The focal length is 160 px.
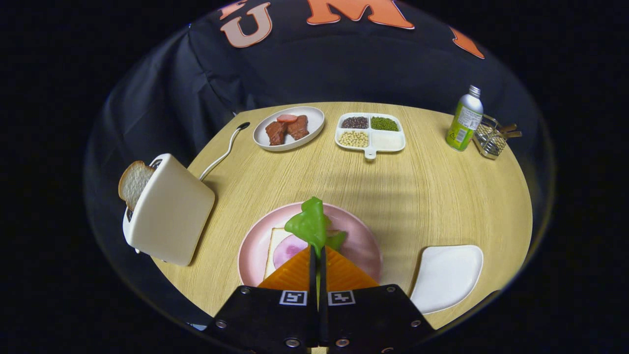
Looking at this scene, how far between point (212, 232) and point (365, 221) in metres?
0.303

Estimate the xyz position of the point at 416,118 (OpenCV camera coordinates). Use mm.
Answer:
(292, -223, 381)

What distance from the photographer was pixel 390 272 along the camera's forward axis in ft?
0.586

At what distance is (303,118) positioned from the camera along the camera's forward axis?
1.432 feet

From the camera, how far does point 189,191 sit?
236 mm

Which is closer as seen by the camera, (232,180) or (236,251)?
(236,251)

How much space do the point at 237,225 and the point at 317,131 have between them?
0.298m

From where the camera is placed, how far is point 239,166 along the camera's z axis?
388mm

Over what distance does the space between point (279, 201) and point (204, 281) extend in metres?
0.264

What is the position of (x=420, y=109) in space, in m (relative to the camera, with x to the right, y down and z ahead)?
(0.345, -0.287, 0.415)

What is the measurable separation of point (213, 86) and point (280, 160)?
0.828m

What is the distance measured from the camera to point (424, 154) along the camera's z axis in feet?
0.958

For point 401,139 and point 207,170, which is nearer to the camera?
point 401,139

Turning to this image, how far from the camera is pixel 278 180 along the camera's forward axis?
12.93 inches

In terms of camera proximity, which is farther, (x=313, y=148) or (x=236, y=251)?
(x=313, y=148)

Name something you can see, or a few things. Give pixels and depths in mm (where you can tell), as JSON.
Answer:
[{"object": "pink plate", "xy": [366, 246], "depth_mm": 194}, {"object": "green bottle", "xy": [464, 120]}, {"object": "leafy greens", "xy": [310, 223]}, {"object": "cream toaster", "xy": [169, 216]}, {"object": "wire basket", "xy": [491, 137]}, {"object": "bare white tray", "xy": [446, 278]}]

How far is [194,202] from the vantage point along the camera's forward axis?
248 mm

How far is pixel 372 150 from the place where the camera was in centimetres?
30.0
